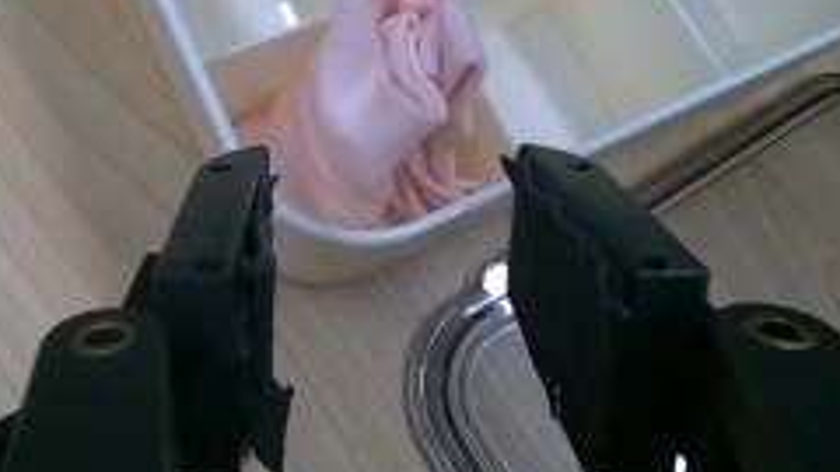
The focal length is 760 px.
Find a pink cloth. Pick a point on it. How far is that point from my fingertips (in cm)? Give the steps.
Where the fingertips would meet: at (388, 198), depth ≈ 11.2 cm
Pink cloth: at (362, 131), depth ≈ 17.0 cm
Ahead = object depth − fingertip depth = 17.0 − 11.2 = 5.8 cm
Right of the fingertips ≈ -0.1 cm
Down from the fingertips ≈ -1.2 cm
Straight-line distance = √(ahead² + right² + down²) = √(5.8² + (-0.1)² + (-1.2)²) = 5.9 cm
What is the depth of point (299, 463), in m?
0.196
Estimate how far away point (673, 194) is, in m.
0.232
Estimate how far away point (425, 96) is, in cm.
16.8
